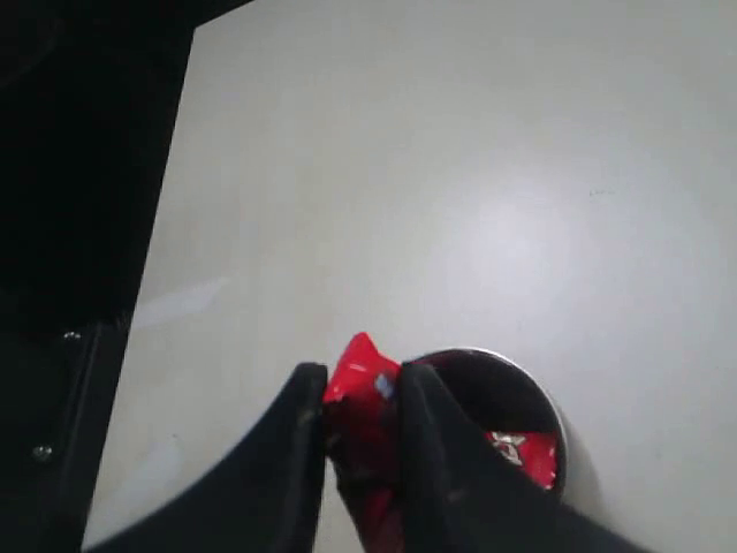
1. In this picture, how far from the camera is the spot at (210, 45) in centimetres? A rough figure will do.
60 centimeters
2. Distance of the spot at (541, 271) from the lens in centimetres? A rough figure will do.
28 centimeters
3. distance from camera to the spot at (245, 287) in centimetres? A rough figure will do.
35 centimeters
